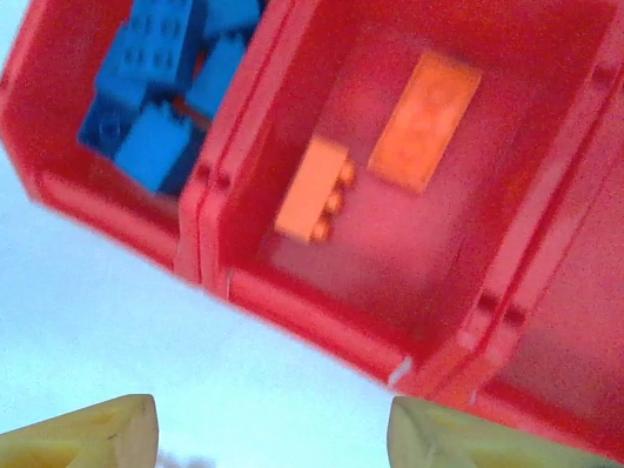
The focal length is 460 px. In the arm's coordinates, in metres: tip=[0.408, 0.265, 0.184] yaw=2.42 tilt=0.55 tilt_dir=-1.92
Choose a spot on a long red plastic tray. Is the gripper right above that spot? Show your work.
Long red plastic tray: at (281, 312)
Spot straight below the gripper: (330, 336)
Gap right in the image ≈ -0.023 m
Gap up in the image ≈ 0.010 m
Image right, in the arm's axes = (cos(yaw), sin(yaw)) = (cos(2.42), sin(2.42)) = (-0.751, 0.661)
Image up, in the arm's axes = (-sin(yaw), cos(yaw)) = (-0.661, -0.751)
Move = gap right × image right + gap up × image up = -0.023 × (-0.751, 0.661) + 0.010 × (-0.661, -0.751) = (0.011, -0.023) m
Target = tip + move = (0.408, 0.265) + (0.011, -0.023) = (0.419, 0.242) m
Distance to move = √(0.011² + (-0.023)²) = 0.025 m
Lined up (within 0.02 m)? 0.025 ≥ 0.02, so no
